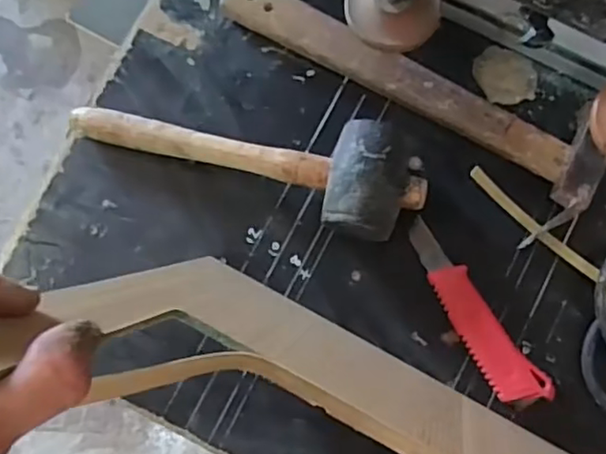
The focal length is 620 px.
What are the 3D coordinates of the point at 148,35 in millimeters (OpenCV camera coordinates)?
(-128, -161, 556)

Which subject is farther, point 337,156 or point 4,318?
point 337,156

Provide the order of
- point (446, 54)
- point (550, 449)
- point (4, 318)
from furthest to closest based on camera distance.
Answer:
point (446, 54) → point (550, 449) → point (4, 318)

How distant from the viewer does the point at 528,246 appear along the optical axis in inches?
18.91

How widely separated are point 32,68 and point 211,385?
1.226m

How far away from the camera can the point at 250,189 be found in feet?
1.685

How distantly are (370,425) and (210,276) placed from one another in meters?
0.170

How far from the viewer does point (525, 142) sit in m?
0.477

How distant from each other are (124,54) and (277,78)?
0.429ft

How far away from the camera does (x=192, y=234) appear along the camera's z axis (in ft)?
1.685

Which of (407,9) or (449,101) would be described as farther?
(449,101)

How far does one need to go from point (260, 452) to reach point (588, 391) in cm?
25.6

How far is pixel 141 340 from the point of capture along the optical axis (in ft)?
1.670

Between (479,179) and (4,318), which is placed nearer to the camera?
(4,318)

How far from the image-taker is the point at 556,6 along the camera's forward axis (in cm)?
34.9

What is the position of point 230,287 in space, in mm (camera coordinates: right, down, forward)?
(-51, 44, 451)

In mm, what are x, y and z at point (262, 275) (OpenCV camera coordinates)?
(-31, 40, 503)

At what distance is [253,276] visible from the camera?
1.650 ft

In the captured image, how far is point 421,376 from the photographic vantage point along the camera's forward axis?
45.6cm

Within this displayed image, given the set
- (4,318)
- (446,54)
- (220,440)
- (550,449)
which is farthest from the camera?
(446,54)

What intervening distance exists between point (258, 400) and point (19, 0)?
1363 mm

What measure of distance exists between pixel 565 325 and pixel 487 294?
0.215 feet

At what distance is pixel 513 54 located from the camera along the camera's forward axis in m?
0.511
